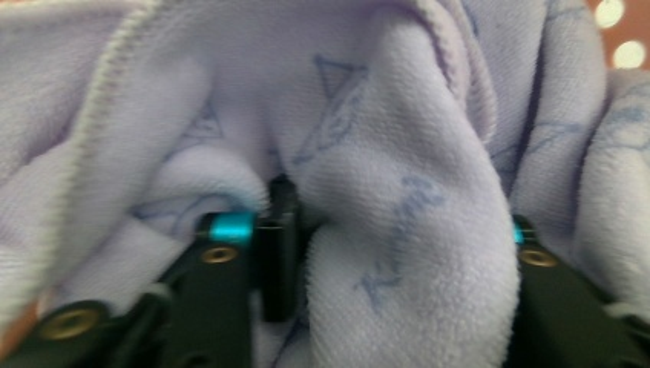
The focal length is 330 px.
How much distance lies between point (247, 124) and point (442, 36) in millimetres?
57

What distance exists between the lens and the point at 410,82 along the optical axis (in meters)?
0.07

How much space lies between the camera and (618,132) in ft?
0.32

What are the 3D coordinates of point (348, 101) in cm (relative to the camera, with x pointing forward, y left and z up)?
(8.2, -0.6, 2.0)

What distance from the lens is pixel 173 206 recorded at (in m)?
0.09

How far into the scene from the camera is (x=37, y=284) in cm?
8.2

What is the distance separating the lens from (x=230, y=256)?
0.07 meters

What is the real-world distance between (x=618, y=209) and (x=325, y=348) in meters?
0.08

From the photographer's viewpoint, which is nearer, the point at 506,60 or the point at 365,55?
the point at 365,55

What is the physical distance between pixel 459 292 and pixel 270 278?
0.145ft

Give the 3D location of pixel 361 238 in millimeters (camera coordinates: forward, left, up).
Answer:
(76, -8, -12)

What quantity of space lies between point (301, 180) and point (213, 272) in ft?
0.11

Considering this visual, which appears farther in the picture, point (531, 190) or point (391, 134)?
point (531, 190)

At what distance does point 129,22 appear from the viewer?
8.0 cm

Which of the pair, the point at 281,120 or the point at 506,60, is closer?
the point at 281,120

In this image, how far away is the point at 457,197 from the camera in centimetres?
6.7

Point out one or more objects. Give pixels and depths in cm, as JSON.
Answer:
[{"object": "towel", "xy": [397, 253], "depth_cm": 6.9}]

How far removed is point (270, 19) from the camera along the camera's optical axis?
0.282 feet
